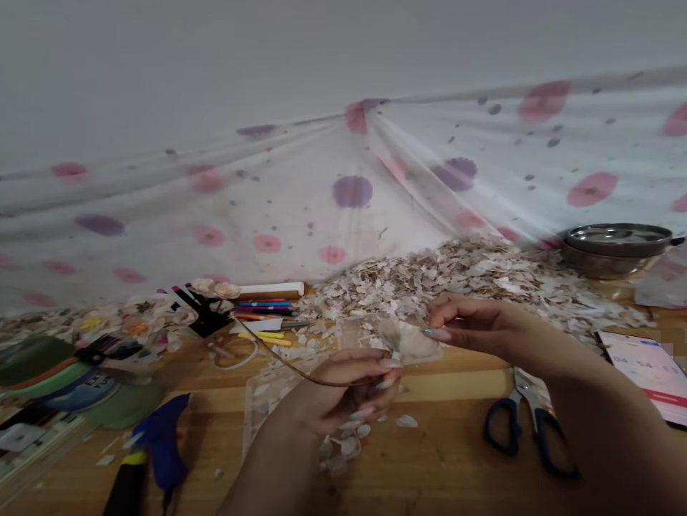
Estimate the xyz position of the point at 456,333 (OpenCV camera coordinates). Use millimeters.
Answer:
(95, 83, 183)

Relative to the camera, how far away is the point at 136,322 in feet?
1.293

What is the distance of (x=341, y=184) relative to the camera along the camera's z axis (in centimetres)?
49.5

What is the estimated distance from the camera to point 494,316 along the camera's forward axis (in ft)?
0.613

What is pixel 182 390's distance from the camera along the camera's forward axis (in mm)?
445

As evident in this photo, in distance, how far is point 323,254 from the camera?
622 millimetres

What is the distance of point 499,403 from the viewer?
303 mm

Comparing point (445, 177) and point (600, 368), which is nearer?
point (600, 368)

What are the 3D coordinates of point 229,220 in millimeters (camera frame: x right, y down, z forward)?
(-281, -123, 570)

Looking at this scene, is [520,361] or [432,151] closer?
[520,361]

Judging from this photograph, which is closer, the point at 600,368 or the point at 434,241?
the point at 600,368

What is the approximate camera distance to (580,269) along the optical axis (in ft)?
1.736

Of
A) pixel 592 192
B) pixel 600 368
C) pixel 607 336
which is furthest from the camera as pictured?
pixel 592 192

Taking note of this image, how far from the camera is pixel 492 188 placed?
494 millimetres

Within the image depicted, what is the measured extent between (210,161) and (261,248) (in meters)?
0.274

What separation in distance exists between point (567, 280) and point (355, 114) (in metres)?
0.630

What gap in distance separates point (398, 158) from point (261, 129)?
0.882ft

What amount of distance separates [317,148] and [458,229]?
0.409 metres

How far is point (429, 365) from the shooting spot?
1.250 ft

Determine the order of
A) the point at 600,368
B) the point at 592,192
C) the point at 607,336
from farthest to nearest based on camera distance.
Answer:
1. the point at 592,192
2. the point at 607,336
3. the point at 600,368

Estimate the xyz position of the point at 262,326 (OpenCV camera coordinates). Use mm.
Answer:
(-192, 218, 544)

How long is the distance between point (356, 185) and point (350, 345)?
44.7 cm

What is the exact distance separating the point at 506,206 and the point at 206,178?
67.9 cm
